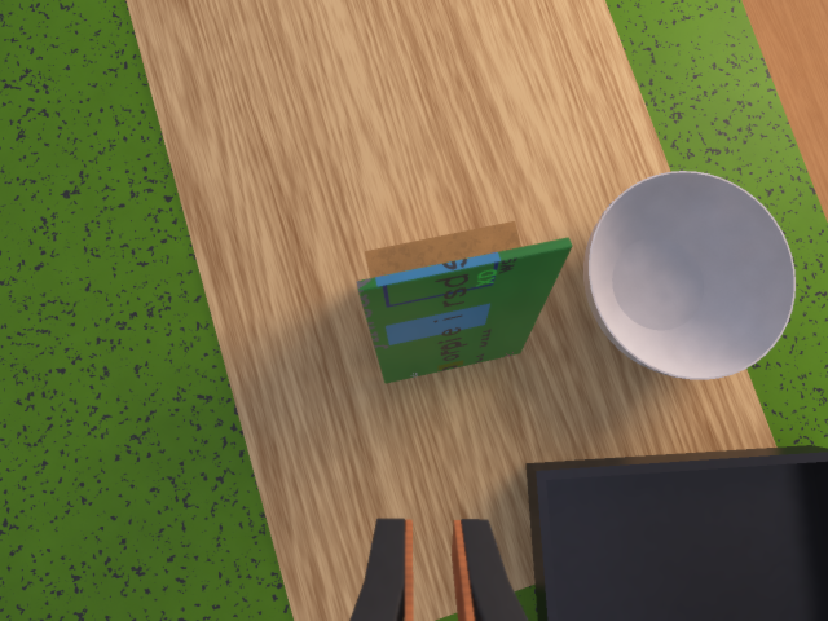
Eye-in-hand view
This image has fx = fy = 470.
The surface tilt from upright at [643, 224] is 60 degrees.
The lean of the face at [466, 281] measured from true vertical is 20 degrees.
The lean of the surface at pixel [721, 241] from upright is 54 degrees.
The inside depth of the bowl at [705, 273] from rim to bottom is 4 centimetres.
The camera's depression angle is 83 degrees.
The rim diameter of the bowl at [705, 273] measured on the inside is 13 centimetres.
